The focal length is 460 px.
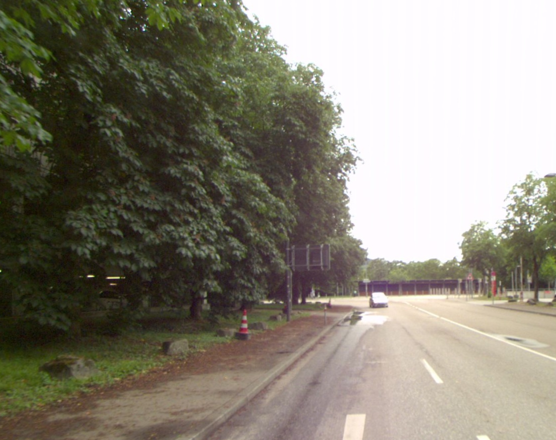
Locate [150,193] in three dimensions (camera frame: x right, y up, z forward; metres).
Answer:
(-2.37, 0.43, 9.98)

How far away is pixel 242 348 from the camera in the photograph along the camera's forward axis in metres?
13.1

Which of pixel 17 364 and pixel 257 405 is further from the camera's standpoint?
pixel 17 364

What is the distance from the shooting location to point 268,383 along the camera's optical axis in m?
8.13

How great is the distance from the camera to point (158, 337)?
14.6 metres

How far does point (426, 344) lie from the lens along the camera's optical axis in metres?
14.2

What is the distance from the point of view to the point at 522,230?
34.7m

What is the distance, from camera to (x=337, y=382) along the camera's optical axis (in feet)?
27.6

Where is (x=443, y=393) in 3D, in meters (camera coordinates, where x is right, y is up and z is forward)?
(2.81, -2.93, 7.06)

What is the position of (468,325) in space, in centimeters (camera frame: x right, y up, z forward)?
(950, -509, 2090)

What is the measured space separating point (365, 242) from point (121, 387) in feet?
120

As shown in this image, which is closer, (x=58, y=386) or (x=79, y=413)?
(x=79, y=413)

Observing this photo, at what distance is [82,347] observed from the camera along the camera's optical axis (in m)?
11.6

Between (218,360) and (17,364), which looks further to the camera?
(218,360)

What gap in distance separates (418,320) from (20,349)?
2038cm

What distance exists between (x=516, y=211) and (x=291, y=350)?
30.2 m

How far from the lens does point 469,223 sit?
6065 cm

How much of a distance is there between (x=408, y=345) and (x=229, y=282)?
21.7ft

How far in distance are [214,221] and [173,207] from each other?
3.32ft

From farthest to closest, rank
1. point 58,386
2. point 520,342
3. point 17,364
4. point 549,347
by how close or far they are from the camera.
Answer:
point 520,342
point 549,347
point 17,364
point 58,386

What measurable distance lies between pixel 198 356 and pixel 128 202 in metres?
4.10

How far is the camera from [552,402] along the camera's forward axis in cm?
598

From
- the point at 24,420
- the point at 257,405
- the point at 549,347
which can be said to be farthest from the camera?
the point at 549,347
